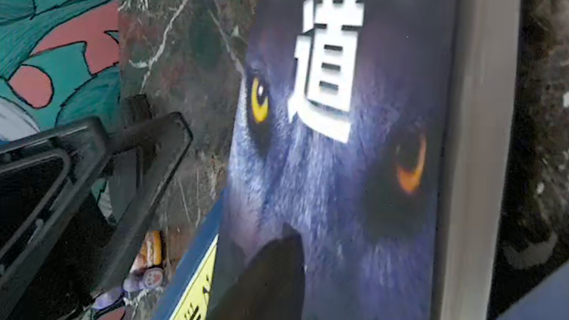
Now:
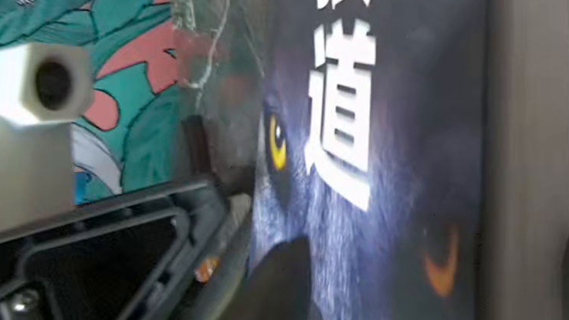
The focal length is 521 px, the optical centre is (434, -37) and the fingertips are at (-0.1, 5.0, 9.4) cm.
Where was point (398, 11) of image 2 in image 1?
out of view
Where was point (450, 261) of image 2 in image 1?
[418, 165]
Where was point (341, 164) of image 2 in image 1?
[324, 109]
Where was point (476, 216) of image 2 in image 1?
[441, 128]
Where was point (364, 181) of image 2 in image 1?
[345, 120]
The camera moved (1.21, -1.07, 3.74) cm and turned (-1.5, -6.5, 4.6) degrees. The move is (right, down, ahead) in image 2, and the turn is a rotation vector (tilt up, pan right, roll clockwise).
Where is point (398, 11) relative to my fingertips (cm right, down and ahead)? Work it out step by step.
Same point in image 1: out of view, so can't triangulate
Depth by eye ~ 11.6 cm
Right of the camera = (x - centre x) * depth / focal length = (398 - 434) * 11.6 / 521 = -0.8 cm
Down from the camera = (y - centre y) * depth / focal length = (11 - (-37)) * 11.6 / 521 = 1.1 cm
From the fingertips = (right, down, depth) - fingertips = (-0.8, 1.1, 11.6) - (-0.1, 5.0, 9.4) = (-0.7, -3.9, 2.2) cm
If I closed now, would that point be between the fingertips? no
